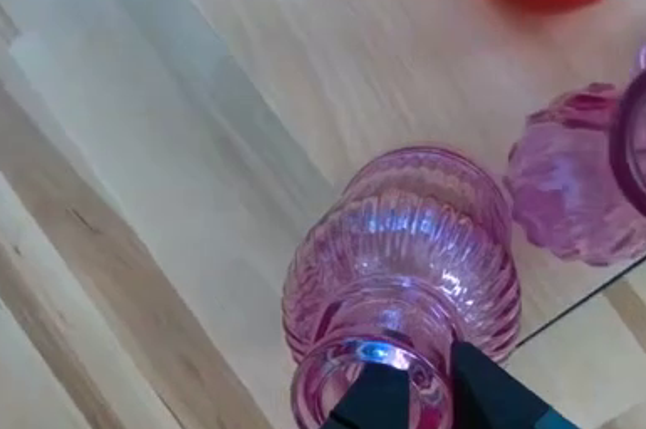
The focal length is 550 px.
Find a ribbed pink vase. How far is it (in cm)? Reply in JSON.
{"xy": [403, 287], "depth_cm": 11.2}
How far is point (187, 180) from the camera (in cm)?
28.3
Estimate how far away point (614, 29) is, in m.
0.210
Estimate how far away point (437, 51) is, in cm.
22.0
